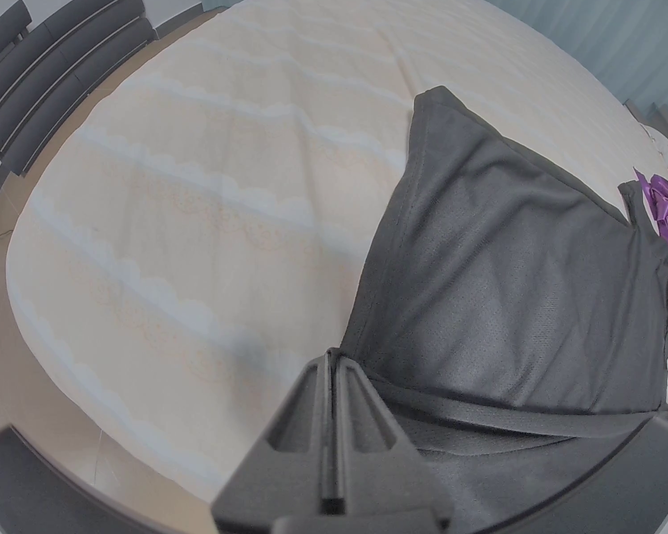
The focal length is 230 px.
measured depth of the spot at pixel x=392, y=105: 0.169 m
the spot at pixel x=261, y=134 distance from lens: 0.147 m
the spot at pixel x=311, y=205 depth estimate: 0.134 m
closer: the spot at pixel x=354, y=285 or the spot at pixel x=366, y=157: the spot at pixel x=354, y=285
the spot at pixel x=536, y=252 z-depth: 0.133 m
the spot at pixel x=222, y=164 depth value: 0.138 m
